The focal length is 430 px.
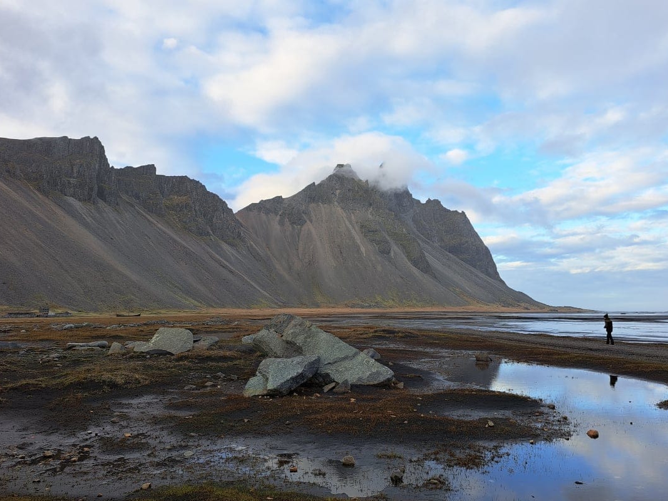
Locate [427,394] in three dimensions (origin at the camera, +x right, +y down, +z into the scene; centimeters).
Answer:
(439, 677, 2020)

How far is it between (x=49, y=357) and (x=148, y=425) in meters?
17.4

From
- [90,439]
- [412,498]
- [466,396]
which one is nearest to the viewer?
[412,498]

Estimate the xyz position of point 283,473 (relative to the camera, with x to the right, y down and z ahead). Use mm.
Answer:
(-1240, 5499, 10718)

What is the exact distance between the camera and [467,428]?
47.7ft

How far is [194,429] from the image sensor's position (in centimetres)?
1431

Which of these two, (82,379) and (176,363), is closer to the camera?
(82,379)

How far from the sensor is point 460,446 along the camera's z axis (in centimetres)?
1287

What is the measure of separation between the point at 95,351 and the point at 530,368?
31360mm

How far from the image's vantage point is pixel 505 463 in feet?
37.6

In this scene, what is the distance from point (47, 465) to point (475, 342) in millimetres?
43673

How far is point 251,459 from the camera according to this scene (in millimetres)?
11696

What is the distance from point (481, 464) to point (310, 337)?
15054mm

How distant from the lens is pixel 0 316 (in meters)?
71.7

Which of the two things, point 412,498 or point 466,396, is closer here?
point 412,498

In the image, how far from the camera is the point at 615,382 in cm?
2446

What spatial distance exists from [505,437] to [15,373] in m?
23.3

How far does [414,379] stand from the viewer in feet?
80.5

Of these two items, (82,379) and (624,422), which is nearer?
(624,422)

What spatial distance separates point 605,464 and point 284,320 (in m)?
23.4

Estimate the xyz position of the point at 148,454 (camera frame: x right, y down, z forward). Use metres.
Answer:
(-5.00, 5.53, 11.86)

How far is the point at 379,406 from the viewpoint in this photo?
57.1 feet

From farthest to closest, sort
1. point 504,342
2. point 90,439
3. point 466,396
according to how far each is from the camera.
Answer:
1. point 504,342
2. point 466,396
3. point 90,439
